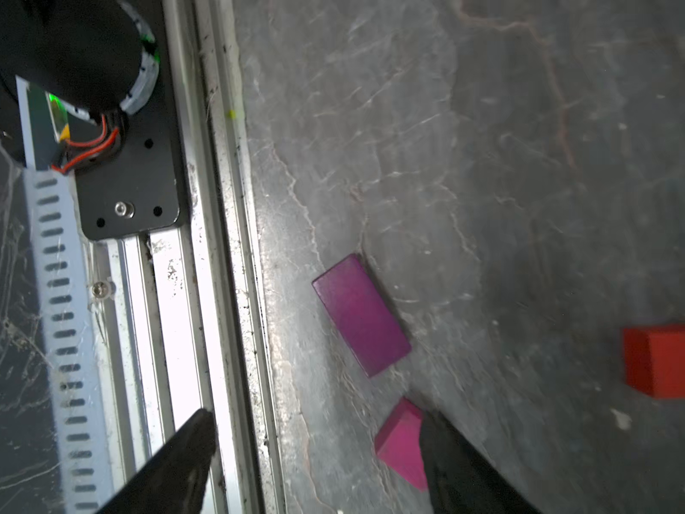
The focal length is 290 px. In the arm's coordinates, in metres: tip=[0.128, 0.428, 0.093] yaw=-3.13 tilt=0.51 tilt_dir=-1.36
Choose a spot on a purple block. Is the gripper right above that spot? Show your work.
Purple block: pixel (366, 324)
Going straight down, the gripper lands at: (340, 352)
Offset right in the picture ~ 0.015 m
Offset up in the picture ~ 0.019 m
Picture right, in the arm's axes = (cos(yaw), sin(yaw)) = (cos(-3.13), sin(-3.13)) = (-1.000, -0.012)
Picture up, in the arm's axes = (-sin(yaw), cos(yaw)) = (0.012, -1.000)
Move = offset right * picture right + offset up * picture up = 0.015 * (-1.000, -0.012) + 0.019 * (0.012, -1.000) = (-0.015, -0.019) m
Goal = tip + move = (0.128, 0.428) + (-0.015, -0.019) = (0.113, 0.409) m
Distance to move = sqrt((-0.015)**2 + (-0.019)**2) = 0.024 m
Lined up (within 0.02 m)? 0.024 >= 0.02, so no
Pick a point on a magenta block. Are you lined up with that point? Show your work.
Magenta block: pixel (397, 437)
Going straight down, the gripper lands at: (340, 352)
Offset right in the picture ~ 0.033 m
Offset up in the picture ~ -0.038 m
Picture right, in the arm's axes = (cos(yaw), sin(yaw)) = (cos(-3.13), sin(-3.13)) = (-1.000, -0.012)
Picture up, in the arm's axes = (-sin(yaw), cos(yaw)) = (0.012, -1.000)
Move = offset right * picture right + offset up * picture up = 0.033 * (-1.000, -0.012) + (-0.038) * (0.012, -1.000) = (-0.033, 0.038) m
Goal = tip + move = (0.128, 0.428) + (-0.033, 0.038) = (0.095, 0.466) m
Distance to move = sqrt((-0.033)**2 + 0.038**2) = 0.050 m
Lined up (within 0.02 m)? 0.050 >= 0.02, so no
